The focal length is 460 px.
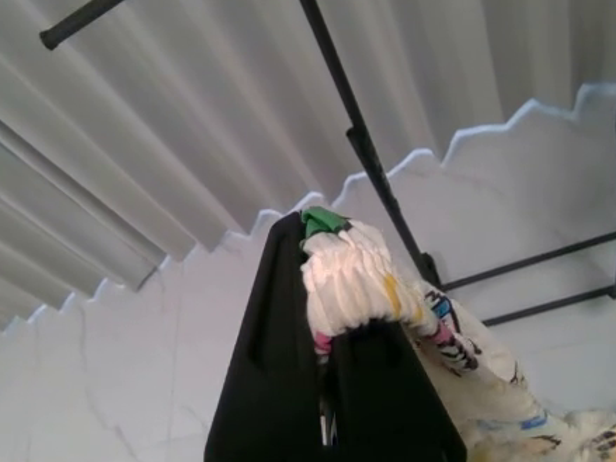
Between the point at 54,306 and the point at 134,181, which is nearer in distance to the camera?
the point at 134,181

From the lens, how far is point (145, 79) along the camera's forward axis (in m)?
1.323

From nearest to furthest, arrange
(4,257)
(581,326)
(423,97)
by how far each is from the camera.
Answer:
(581,326), (423,97), (4,257)

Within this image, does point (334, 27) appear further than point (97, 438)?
No

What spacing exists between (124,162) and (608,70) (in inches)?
62.05

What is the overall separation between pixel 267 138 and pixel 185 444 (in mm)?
1038

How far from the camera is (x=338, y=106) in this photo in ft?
4.980

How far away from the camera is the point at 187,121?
145.0 cm

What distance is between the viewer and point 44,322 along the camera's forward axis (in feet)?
6.618

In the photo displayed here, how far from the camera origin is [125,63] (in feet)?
4.182

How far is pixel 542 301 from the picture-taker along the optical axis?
1242 mm

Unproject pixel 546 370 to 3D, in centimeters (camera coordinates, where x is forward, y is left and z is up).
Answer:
(115.5, -57.9, -34.1)

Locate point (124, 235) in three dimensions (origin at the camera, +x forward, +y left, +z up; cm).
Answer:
(175.8, 73.9, -1.8)

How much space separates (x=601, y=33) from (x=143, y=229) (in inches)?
64.27

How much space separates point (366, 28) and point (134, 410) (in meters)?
1.466

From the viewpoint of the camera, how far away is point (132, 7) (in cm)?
116.3

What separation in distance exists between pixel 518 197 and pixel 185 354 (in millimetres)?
1222

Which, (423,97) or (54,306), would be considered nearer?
(423,97)

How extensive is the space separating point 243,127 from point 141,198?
47.6cm

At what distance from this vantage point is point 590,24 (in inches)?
53.67

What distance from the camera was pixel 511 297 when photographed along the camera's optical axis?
128.0 cm

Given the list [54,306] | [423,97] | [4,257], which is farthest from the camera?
[54,306]

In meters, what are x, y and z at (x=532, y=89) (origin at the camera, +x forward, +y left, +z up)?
(1.534, -0.717, 0.455)
